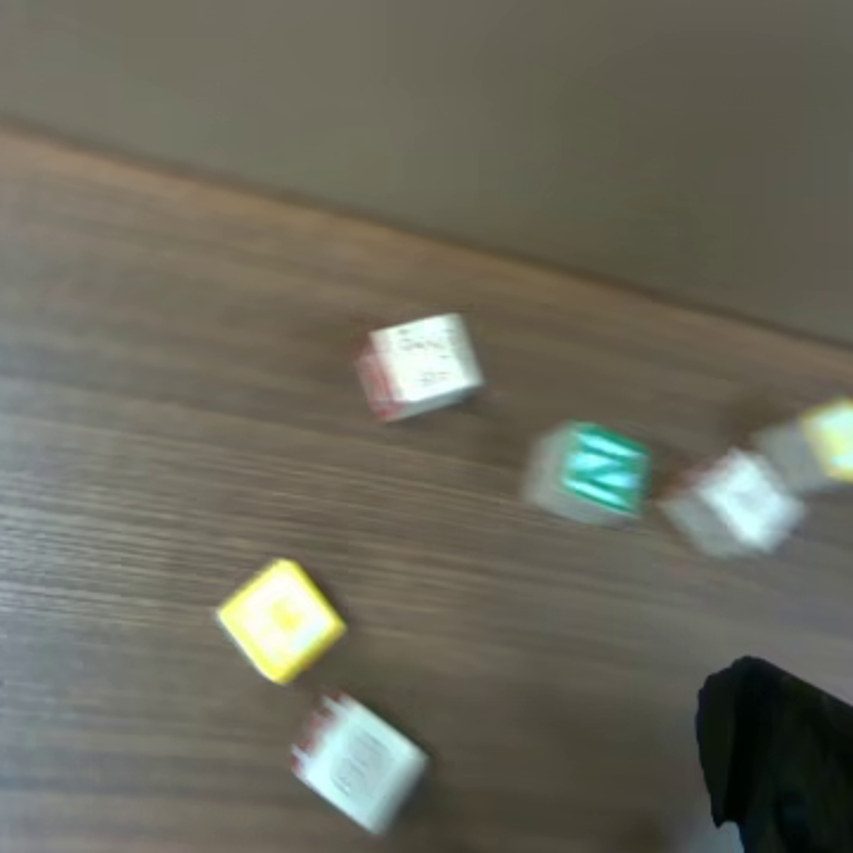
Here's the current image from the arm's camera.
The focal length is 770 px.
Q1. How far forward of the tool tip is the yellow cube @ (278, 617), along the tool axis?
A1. 130 millimetres

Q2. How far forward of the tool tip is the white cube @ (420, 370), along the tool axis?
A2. 198 millimetres

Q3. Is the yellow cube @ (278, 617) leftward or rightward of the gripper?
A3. Left

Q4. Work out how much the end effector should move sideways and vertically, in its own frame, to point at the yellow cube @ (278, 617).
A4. Left 23 millimetres and down 96 millimetres

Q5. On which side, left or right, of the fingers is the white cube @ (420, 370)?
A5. Right

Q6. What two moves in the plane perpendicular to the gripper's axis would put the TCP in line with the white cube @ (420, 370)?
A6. Right 27 millimetres and down 35 millimetres

